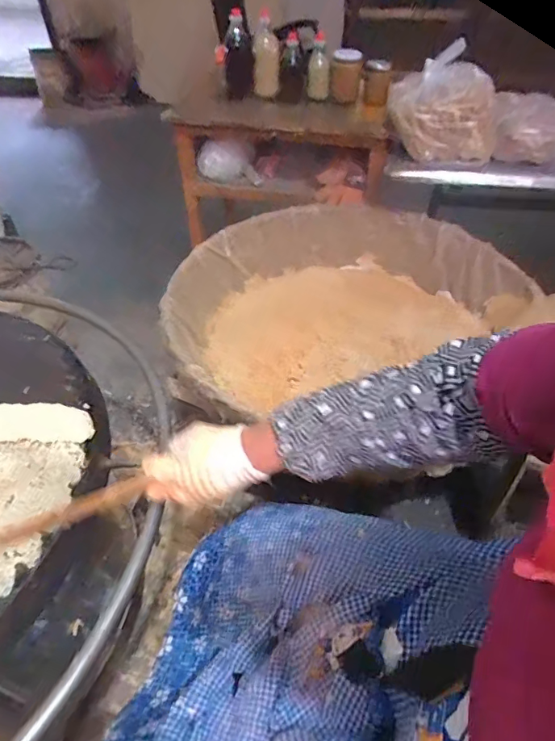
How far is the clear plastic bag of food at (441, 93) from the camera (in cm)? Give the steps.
Opposite edges: (458, 39), (458, 163)
True span ≈ 24.4 cm
Apparent span = 163 − 39 = 124 px
Focal length ≈ 470 px
Distance from the camera = focal length × true span / apparent span = 470 × 24.4 / 124 = 92.5 cm
